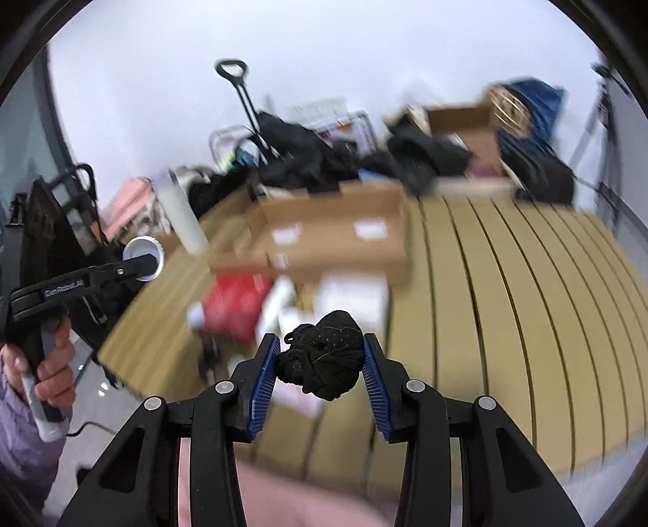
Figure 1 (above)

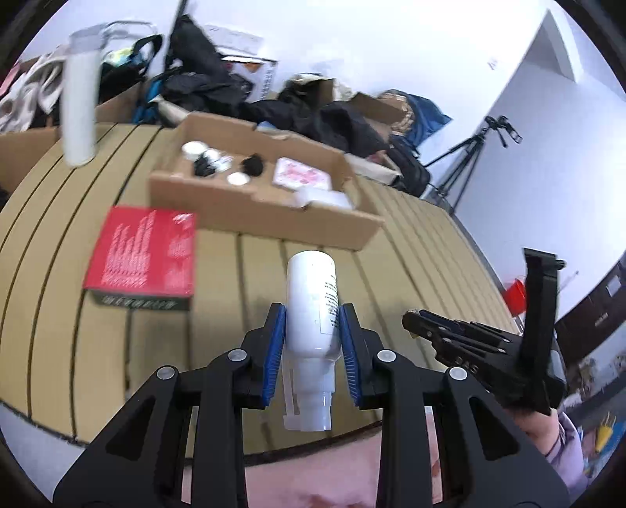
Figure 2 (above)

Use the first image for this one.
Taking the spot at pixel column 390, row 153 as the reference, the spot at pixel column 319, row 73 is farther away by 0.251 m.
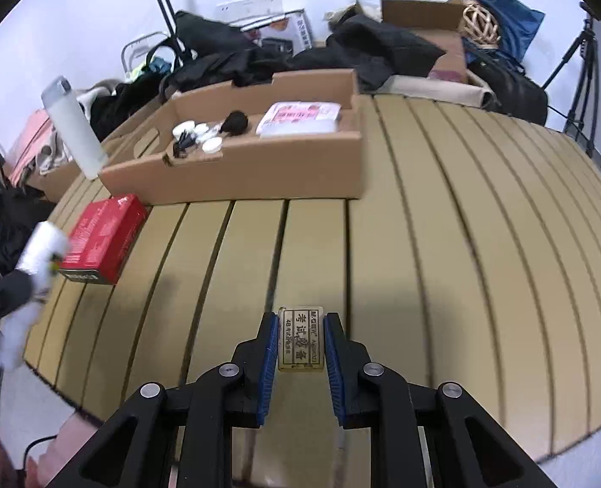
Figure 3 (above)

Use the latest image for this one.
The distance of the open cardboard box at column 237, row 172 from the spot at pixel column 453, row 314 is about 0.220 m.
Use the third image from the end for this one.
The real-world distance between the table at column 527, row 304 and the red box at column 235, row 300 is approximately 0.416 m.
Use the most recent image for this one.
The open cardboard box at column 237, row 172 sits 0.234 m from the camera.
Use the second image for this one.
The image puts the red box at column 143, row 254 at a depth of 0.179 m.
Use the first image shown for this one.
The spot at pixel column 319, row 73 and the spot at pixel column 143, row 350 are 1.098 m apart.
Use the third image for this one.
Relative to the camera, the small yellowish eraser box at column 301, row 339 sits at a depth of 0.112 m.
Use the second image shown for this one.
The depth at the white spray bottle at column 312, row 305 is 0.110 m.
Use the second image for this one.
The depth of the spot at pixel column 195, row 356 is 0.179 m.
